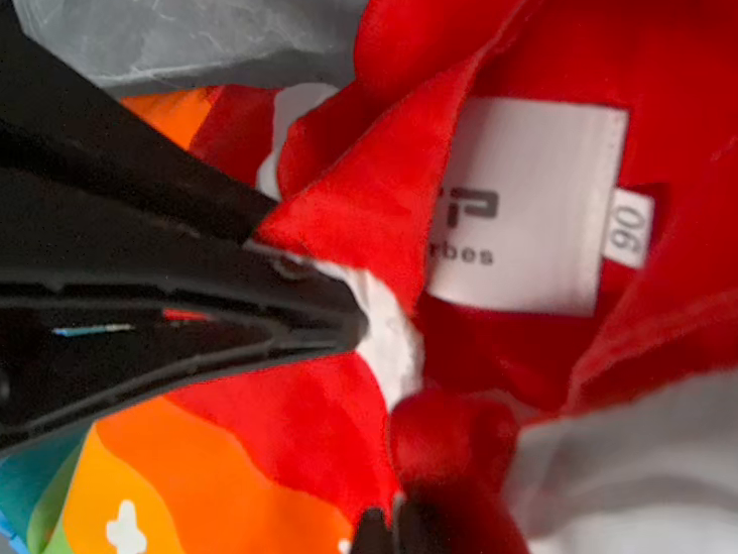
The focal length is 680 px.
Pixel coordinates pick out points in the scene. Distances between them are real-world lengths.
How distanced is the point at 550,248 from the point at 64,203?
0.085 meters

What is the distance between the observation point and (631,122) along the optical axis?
125 millimetres

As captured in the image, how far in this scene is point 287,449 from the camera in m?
0.145

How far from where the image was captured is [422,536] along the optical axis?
0.091m

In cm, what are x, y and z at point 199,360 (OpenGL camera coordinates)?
(-2.9, -1.2, -11.8)

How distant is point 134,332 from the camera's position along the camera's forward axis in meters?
0.121

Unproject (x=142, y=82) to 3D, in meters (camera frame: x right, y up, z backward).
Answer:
(-0.087, 0.071, -0.253)

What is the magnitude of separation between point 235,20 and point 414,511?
0.173 m

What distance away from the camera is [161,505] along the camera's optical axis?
17.3 cm

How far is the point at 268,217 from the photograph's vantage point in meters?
0.109

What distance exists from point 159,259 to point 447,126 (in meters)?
0.048

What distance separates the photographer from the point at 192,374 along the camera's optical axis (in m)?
0.123

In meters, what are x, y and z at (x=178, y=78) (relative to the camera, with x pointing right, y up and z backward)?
(-0.070, 0.069, -0.240)

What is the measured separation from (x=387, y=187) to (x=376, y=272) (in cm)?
1.4

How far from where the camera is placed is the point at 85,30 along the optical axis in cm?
27.3

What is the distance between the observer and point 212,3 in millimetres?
225
